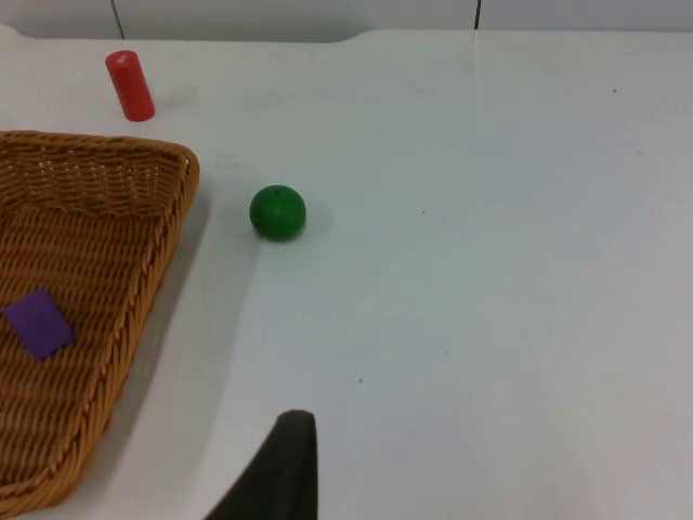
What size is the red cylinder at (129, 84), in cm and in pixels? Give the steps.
Real size ≈ 6.4 cm
Edge pixels: (118, 51), (142, 121)
Size in pixels = sqrt((142 - 118)^2 + (121 - 51)^2) = 74 px
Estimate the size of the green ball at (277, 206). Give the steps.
Real size ≈ 4.2 cm
Edge pixels: (277, 185), (277, 241)
Size in pixels = 241 - 185 = 56 px
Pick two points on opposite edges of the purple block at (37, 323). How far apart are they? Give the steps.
Real size ≈ 3.9 cm
Edge pixels: (22, 298), (54, 350)
Size in pixels = sqrt((54 - 22)^2 + (350 - 298)^2) = 61 px
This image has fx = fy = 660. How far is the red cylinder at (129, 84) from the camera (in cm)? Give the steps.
Depth = focal length * real size / size in pixels = 660 * 6.4 / 74 = 57.1 cm
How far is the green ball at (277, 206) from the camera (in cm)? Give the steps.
Depth = focal length * real size / size in pixels = 660 * 4.2 / 56 = 49.5 cm
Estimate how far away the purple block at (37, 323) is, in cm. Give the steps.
Depth = focal length * real size / size in pixels = 660 * 3.9 / 61 = 42.2 cm
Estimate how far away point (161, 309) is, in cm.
47.4
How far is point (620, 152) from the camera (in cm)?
57.6
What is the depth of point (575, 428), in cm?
40.1
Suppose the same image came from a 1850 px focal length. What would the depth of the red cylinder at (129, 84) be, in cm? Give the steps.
Depth = focal length * real size / size in pixels = 1850 * 6.4 / 74 = 160.0 cm
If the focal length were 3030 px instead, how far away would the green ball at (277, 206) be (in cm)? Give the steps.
Depth = focal length * real size / size in pixels = 3030 * 4.2 / 56 = 227.2 cm
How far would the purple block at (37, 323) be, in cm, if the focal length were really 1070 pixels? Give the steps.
Depth = focal length * real size / size in pixels = 1070 * 3.9 / 61 = 68.4 cm
